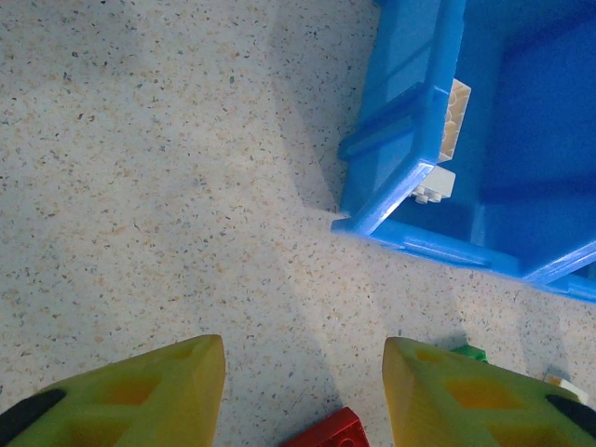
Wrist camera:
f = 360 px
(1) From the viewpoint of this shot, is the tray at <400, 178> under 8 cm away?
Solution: no
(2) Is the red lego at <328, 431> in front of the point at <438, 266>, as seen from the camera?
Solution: yes
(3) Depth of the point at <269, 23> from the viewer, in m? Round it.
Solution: It's 0.27 m away.
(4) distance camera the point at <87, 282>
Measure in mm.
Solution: The point at <87, 282> sits about 223 mm away.
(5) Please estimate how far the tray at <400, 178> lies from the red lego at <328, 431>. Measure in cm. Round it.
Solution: Close to 18 cm.
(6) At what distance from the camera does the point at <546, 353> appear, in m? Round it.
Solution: It's 0.34 m away.
